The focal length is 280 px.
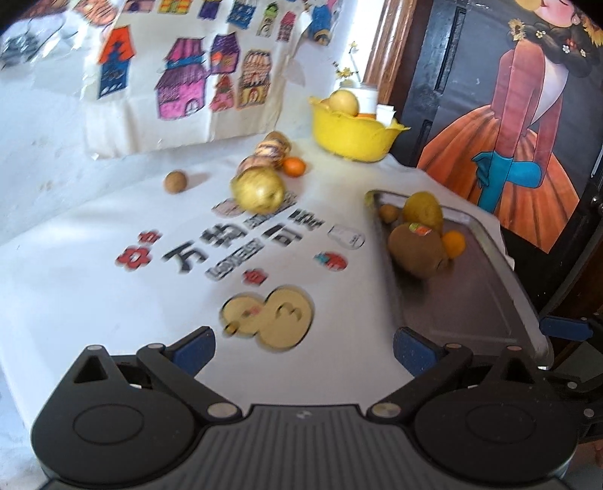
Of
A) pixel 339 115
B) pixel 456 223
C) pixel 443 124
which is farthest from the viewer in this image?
pixel 443 124

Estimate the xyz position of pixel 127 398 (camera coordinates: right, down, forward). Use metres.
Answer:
(-0.045, 0.035, 0.055)

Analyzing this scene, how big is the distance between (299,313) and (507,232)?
3.008 ft

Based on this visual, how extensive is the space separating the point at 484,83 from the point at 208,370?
37.21 inches

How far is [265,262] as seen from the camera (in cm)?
24.0

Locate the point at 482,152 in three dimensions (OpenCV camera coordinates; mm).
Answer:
(559, -340, 692)

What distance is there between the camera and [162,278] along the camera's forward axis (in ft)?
0.644

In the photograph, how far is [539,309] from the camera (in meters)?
0.826

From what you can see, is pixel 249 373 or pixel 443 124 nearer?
pixel 249 373

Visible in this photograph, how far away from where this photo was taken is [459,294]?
0.867 feet

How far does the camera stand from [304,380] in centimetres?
16.2

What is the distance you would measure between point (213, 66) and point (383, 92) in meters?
0.433

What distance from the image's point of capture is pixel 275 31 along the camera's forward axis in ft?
1.123

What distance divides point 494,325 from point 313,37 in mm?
577

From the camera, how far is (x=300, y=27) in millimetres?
375

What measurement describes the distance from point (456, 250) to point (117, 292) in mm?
347

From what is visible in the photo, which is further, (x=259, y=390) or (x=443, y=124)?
(x=443, y=124)

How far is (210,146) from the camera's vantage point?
0.380m

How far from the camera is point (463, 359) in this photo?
8.3 centimetres

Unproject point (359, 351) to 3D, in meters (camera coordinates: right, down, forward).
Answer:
(0.040, 0.064, 0.188)

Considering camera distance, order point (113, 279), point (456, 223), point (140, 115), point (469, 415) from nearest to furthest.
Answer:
point (469, 415) < point (113, 279) < point (140, 115) < point (456, 223)

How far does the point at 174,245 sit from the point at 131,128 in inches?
6.24
